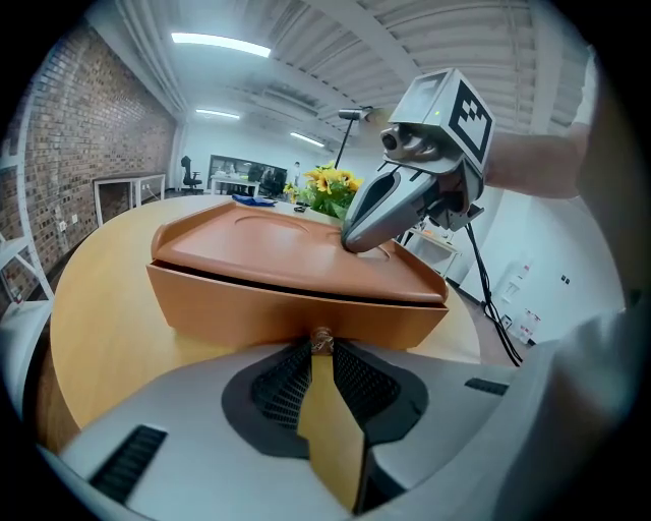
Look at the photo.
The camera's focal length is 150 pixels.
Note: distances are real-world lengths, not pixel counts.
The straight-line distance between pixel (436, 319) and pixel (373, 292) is 7.5 centimetres.
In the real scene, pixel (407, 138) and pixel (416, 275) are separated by 13.5 centimetres, point to point.
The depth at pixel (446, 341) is 17.5 centimetres.
